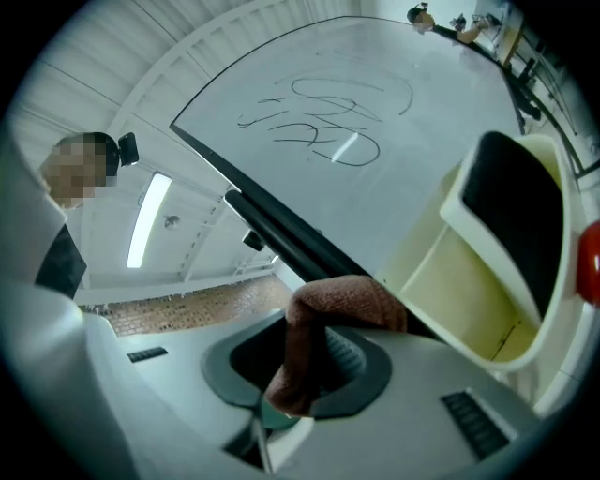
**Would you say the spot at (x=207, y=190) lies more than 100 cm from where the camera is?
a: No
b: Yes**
b

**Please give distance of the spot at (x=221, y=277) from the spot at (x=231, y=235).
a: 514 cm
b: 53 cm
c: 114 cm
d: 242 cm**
c

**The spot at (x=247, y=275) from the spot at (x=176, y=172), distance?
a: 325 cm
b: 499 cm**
a

